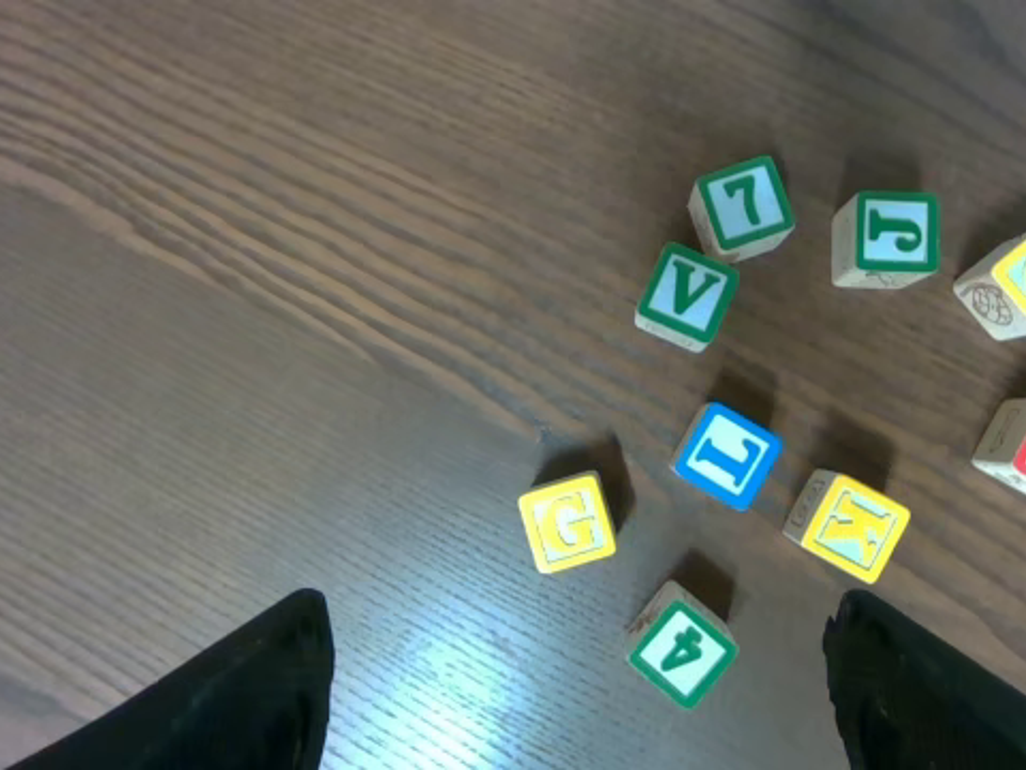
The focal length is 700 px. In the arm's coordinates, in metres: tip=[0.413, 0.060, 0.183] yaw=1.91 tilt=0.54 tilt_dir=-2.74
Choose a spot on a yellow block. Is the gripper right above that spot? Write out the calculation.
Yellow block: at (565, 516)
Where the gripper would land: (585, 514)
Gap right in the image ≈ -0.008 m
Gap up in the image ≈ 0.000 m
Image right, in the arm's axes = (cos(yaw), sin(yaw)) = (cos(1.91), sin(1.91)) = (-0.333, 0.943)
Image up, in the arm's axes = (-sin(yaw), cos(yaw)) = (-0.943, -0.333)
Move = gap right × image right + gap up × image up = -0.008 × (-0.333, 0.943) + 0.000 × (-0.943, -0.333) = (0.003, -0.008) m
Target = tip + move = (0.413, 0.060) + (0.003, -0.008) = (0.416, 0.052) m
Distance to move = √(0.003² + (-0.008)²) = 0.009 m
Lined up (within 0.02 m)? 0.009 < 0.02, so yes
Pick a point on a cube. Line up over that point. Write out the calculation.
Cube: at (736, 204)
Where the gripper would land: (585, 514)
Gap right in the image ≈ 0.055 m
Gap up in the image ≈ 0.114 m
Image right, in the arm's axes = (cos(yaw), sin(yaw)) = (cos(1.91), sin(1.91)) = (-0.333, 0.943)
Image up, in the arm's axes = (-sin(yaw), cos(yaw)) = (-0.943, -0.333)
Move = gap right × image right + gap up × image up = 0.055 × (-0.333, 0.943) + 0.114 × (-0.943, -0.333) = (-0.126, 0.014) m
Target = tip + move = (0.413, 0.060) + (-0.126, 0.014) = (0.287, 0.074) m
Distance to move = √((-0.126)² + 0.014²) = 0.127 m
Lined up before moving (within 0.02 m)? 0.127 ≥ 0.02, so no
